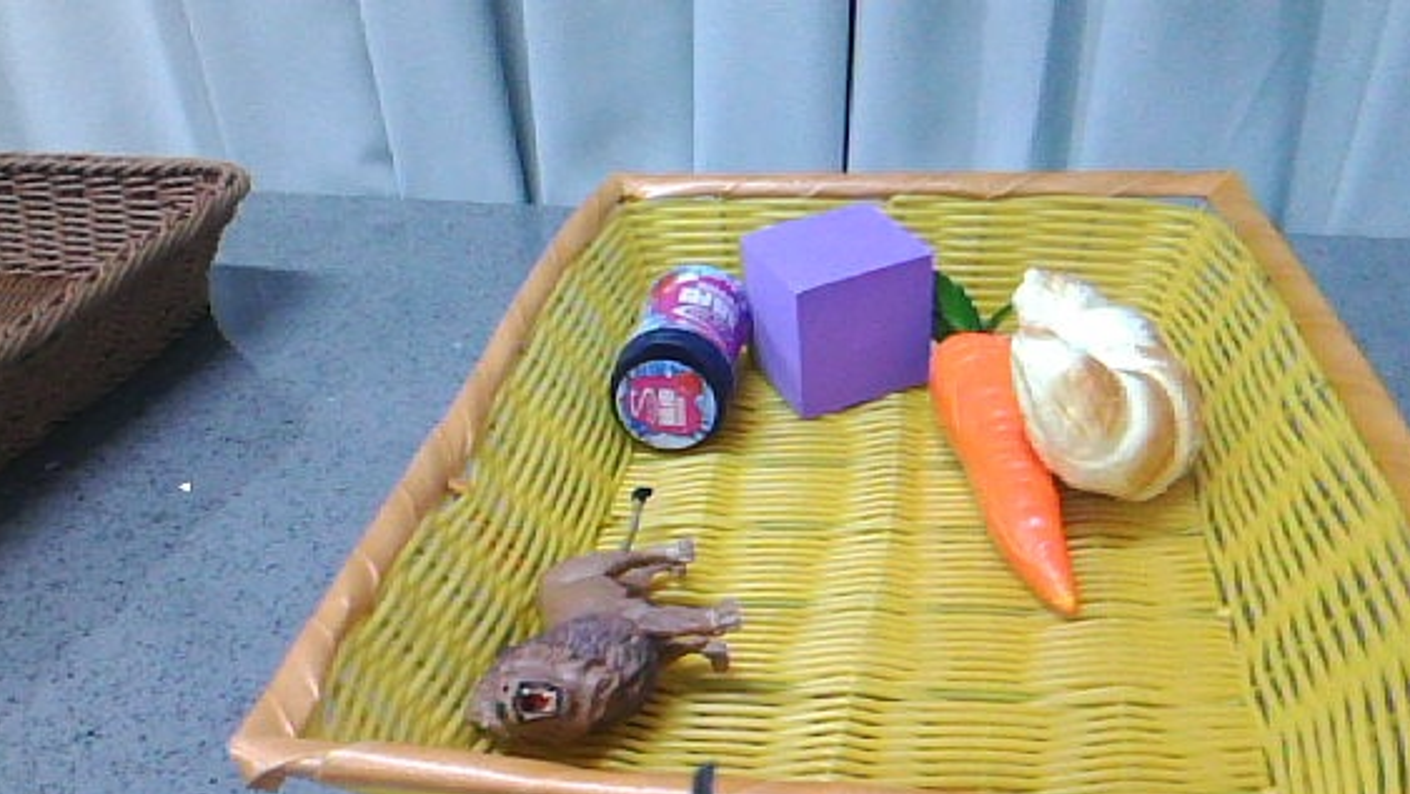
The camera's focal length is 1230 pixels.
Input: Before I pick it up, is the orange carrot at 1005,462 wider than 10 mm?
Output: Yes
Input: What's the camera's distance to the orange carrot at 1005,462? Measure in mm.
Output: 436 mm
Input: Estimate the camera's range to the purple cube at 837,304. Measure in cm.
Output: 48.0 cm
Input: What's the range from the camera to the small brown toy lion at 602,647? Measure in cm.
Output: 34.4 cm
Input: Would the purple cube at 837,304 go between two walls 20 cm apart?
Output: Yes
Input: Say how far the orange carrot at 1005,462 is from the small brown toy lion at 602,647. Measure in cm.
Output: 17.6 cm
